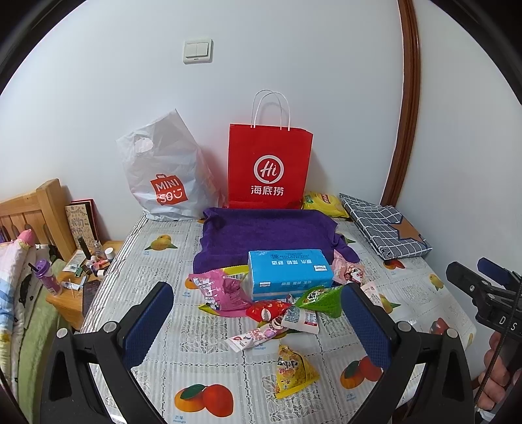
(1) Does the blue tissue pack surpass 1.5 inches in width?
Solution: yes
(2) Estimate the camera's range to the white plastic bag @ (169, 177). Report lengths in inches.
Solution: 18.7 inches from the camera.
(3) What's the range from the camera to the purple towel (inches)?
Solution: It's roughly 20.9 inches from the lens.
